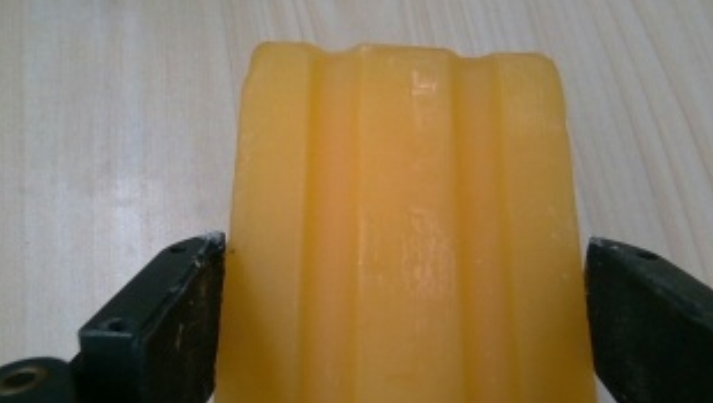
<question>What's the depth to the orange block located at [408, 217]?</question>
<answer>11.6 centimeters</answer>
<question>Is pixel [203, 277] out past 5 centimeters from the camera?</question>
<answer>yes</answer>
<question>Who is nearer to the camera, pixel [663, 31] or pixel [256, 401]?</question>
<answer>pixel [256, 401]</answer>
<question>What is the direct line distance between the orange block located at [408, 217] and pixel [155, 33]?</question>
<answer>15.5 centimeters</answer>
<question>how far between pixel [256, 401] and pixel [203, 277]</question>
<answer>2.4 centimeters</answer>
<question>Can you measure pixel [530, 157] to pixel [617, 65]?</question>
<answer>12.8 centimeters</answer>
